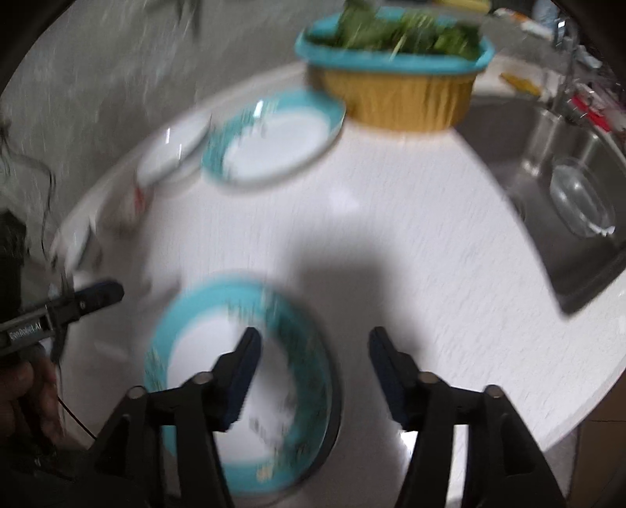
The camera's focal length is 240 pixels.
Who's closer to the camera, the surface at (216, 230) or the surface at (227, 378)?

The surface at (227, 378).

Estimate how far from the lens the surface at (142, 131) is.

36.4 cm.

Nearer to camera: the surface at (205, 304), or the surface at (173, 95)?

The surface at (205, 304).

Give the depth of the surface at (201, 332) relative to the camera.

23.1 cm.

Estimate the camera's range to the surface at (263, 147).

32.4 cm.

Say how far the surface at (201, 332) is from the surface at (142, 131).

46.7 cm.

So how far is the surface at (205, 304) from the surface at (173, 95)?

42.4 cm.

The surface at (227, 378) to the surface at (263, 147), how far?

33.6 cm.

